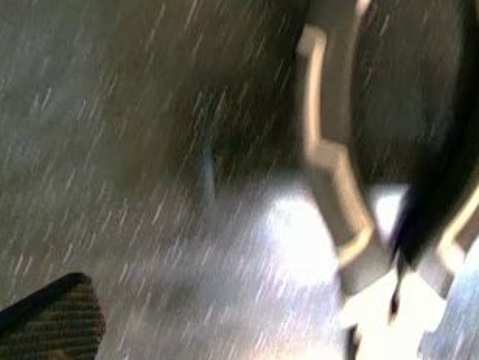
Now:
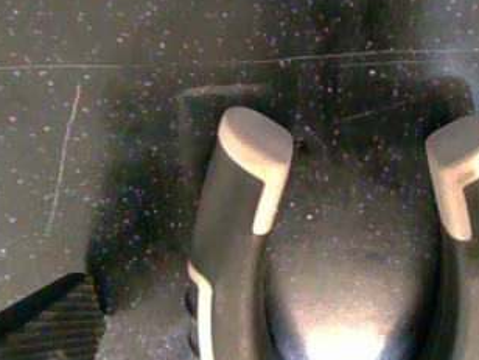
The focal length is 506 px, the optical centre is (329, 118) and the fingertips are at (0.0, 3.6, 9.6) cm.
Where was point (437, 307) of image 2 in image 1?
[478, 93]
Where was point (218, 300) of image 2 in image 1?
[331, 47]
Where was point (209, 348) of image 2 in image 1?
[318, 89]
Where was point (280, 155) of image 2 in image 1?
out of view
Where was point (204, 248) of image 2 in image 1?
[322, 9]
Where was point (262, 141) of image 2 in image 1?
out of view
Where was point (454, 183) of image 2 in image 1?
out of view
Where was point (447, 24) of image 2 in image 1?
out of view
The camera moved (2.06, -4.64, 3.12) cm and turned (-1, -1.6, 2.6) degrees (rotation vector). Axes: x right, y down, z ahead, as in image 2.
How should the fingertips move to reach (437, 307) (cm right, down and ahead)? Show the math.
Same point in image 1: (478, 93)
Lens distortion: small
Corrected for the turn = (478, 93) rotated by (1, 1.6, -2.6) degrees = (492, 77)
Shift in y = 77 − 307 = -230 px
Pixels from centre = 77 − 118 = -41 px
Depth = (focal length × move down − pixels from centre × move ahead) ÷ shift = (506 × (-4.64) − (-41) × 3.12) ÷ (-230) = (-2347.84 − (-127.92)) ÷ (-230) = -2219.92 ÷ (-230) = 9.7 cm
Right of the camera = (x − centre x) × depth ÷ focal length = (437 − 329) × 9.7 ÷ 506 = 2.1 cm
Down from the camera = (y − centre y) × depth ÷ focal length = (307 − 118) × 9.7 ÷ 506 = 3.6 cm
From the fingertips = (right, down, depth) − fingertips = (2.1, 3.6, 9.7) − (0.0, 3.6, 9.6) = (2.1, 0.0, 0.1) cm
Between the fingers? maybe
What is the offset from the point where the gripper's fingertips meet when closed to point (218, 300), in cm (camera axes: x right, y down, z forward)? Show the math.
Same point in image 1: (331, 47)
Lens distortion: small
Corrected for the turn = (331, 47) rotated by (1, 1.6, -2.6) degrees = (342, 38)
Shift in y = 38 − 300 = -262 px
Pixels from centre = 38 − 118 = -80 px
Depth = (focal length × move down − pixels from centre × move ahead) ÷ shift = (506 × (-4.64) − (-80) × 3.12) ÷ (-262) = (-2347.84 − (-249.6)) ÷ (-262) = -2098.24 ÷ (-262) = 8.0 cm
Right of the camera = (x − centre x) × depth ÷ focal length = (218 − 329) × 8.0 ÷ 506 = -1.8 cm
Down from the camera = (y − centre y) × depth ÷ focal length = (300 − 118) × 8.0 ÷ 506 = 2.9 cm
From the fingertips = (right, down, depth) − fingertips = (-1.8, 2.9, 8.0) − (0.0, 3.6, 9.6) = (-1.8, -0.7, -1.6) cm
Between the fingers? maybe
